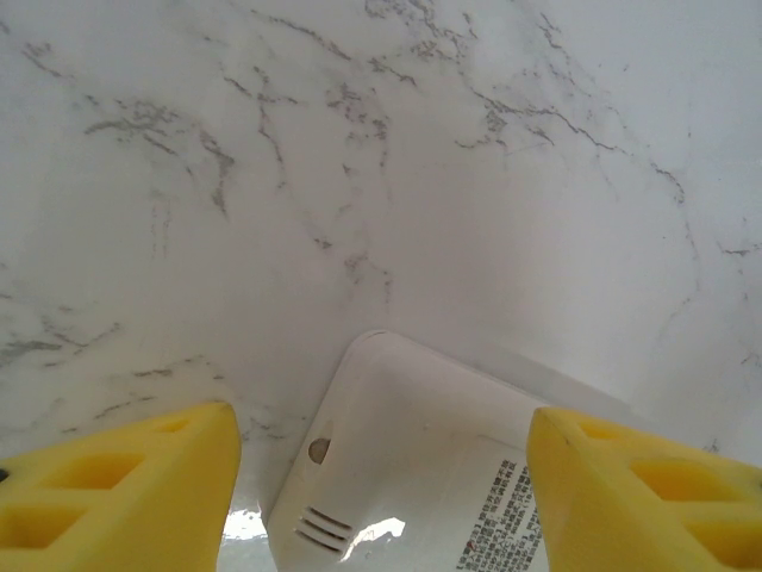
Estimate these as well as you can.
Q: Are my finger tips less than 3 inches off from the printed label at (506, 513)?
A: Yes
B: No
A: A
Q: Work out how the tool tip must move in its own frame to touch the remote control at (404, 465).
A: 0.2 inches right; 0.1 inches down; 0.2 inches back
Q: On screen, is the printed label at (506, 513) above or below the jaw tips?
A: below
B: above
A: A
